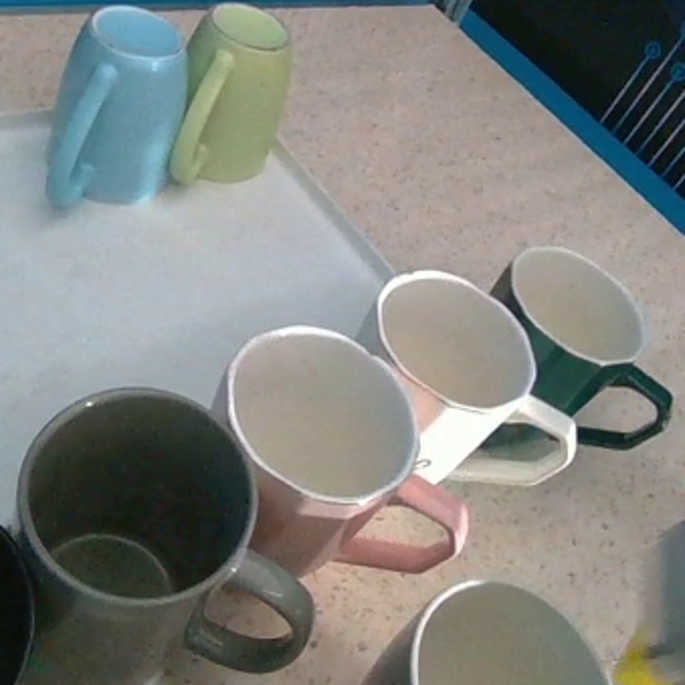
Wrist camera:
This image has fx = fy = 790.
If a cloth were dragged sideways across the view toward the left, which would be the final one it met, the green mug @ <233, 93> or the pale blue mug @ <116, 106>? The pale blue mug.
If the arm must stay on the far side of the green mug @ <233, 93> from the pale blue mug @ <116, 106>, which side of the green mug @ <233, 93> should it be on, right or left? Right.
